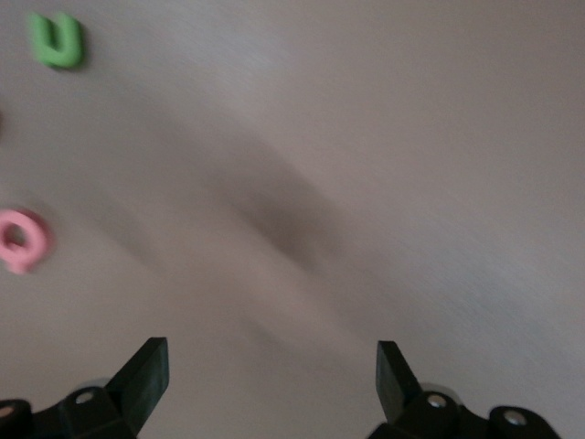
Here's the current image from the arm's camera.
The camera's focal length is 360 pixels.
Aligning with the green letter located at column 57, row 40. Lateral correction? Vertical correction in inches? Slide 4.7 in to the left and 6.2 in up.
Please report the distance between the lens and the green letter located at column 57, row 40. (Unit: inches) Depth: 7.5 in.
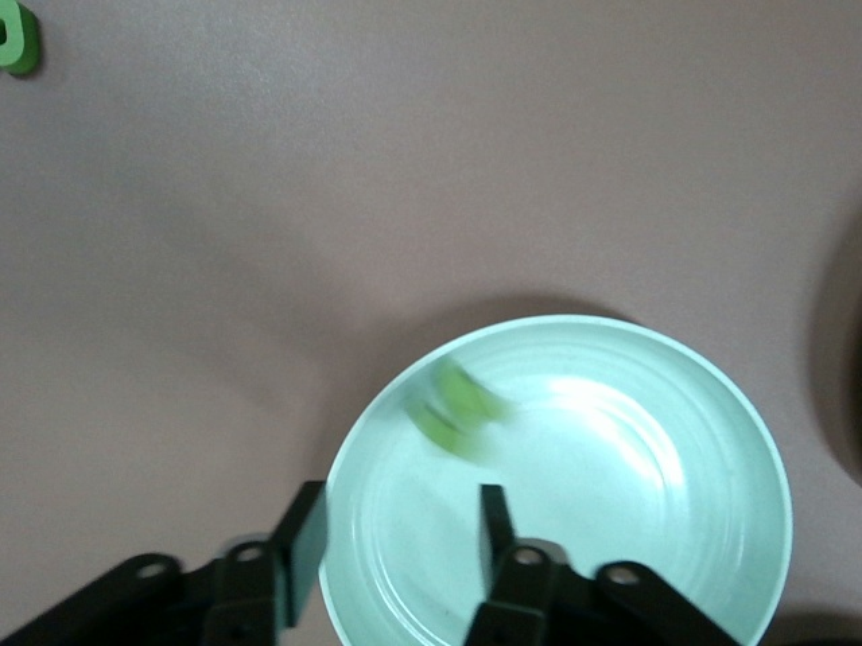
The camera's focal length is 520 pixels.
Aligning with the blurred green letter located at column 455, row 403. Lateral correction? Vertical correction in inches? Slide 0.8 in to the right and 1.0 in up.
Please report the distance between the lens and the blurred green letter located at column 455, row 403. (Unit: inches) Depth: 8.9 in.
